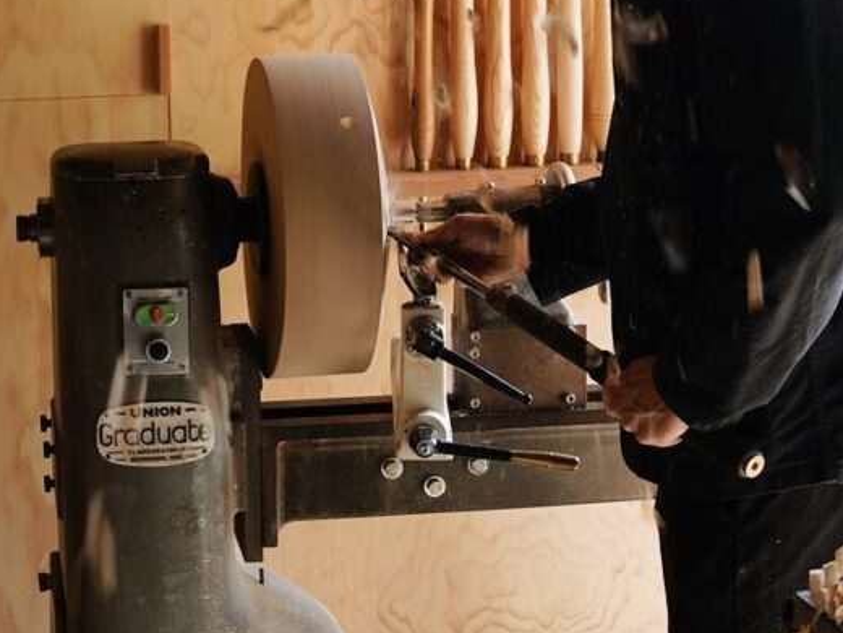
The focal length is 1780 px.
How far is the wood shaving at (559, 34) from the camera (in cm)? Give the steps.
Edge pixels: (541, 19), (581, 50)
Actual size ≈ 7.6 cm
Size in the image = √((581 - 541)² + (50 - 19)²) = 51 px
Depth = focal length · actual size / size in the image = 1780 · 7.6 / 51 = 265.3 cm
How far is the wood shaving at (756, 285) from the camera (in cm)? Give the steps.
Edge pixels: (753, 250), (756, 312)
Actual size ≈ 5.6 cm
Size in the image = √((756 - 753)² + (312 - 250)²) = 62 px
Depth = focal length · actual size / size in the image = 1780 · 5.6 / 62 = 160.8 cm
